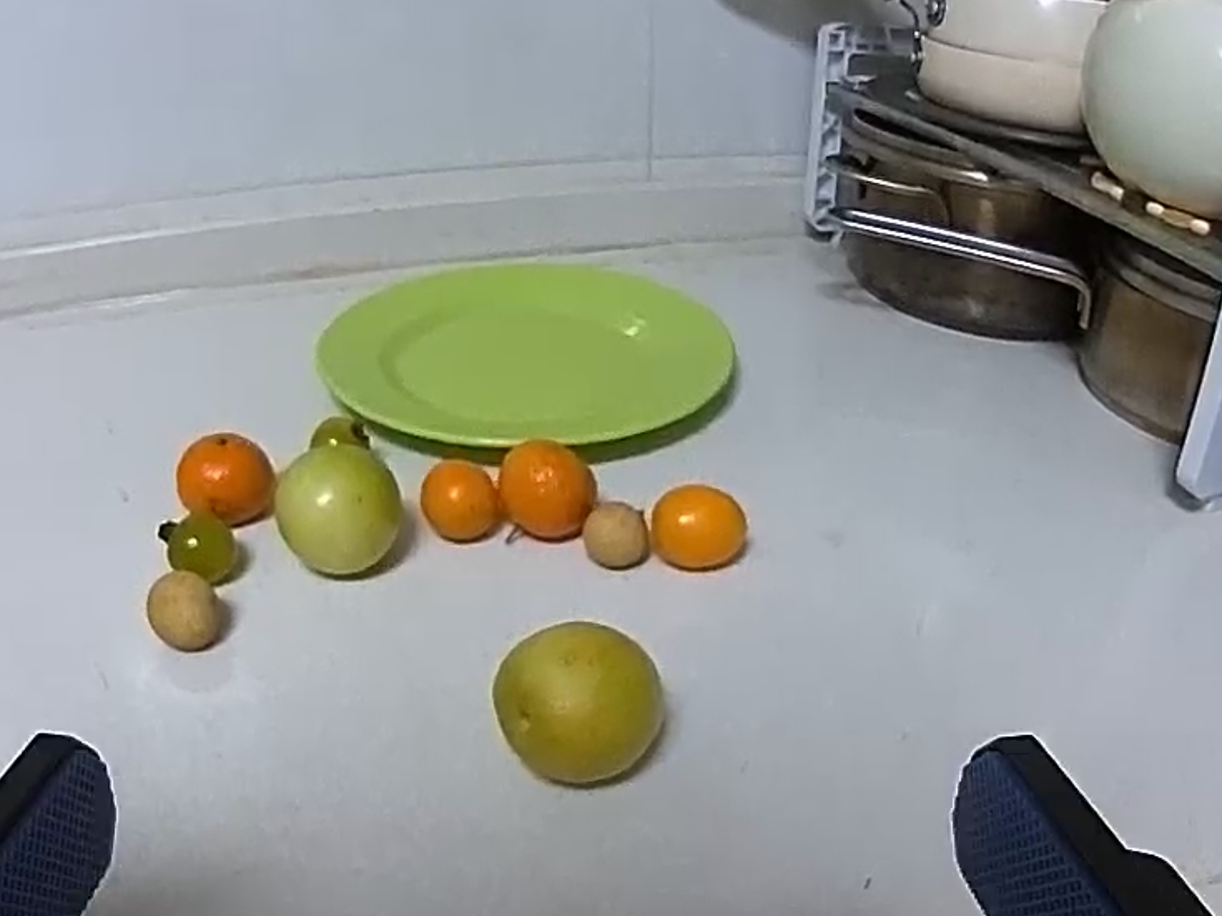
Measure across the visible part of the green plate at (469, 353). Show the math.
Physical size: about 21.7 cm
Edges: (318, 359), (733, 351)
Size in the image = sqrt((733 - 318)^2 + (359 - 351)^2) = 415 px
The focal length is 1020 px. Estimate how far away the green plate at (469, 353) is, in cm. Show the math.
Depth = focal length * physical size / size in the image = 1020 * 21.7 / 415 = 53.3 cm
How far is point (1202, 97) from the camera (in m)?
0.38
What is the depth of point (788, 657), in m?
0.35
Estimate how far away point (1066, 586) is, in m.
0.38
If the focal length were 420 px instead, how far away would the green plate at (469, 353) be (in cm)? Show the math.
Depth = focal length * physical size / size in the image = 420 * 21.7 / 415 = 22.0 cm
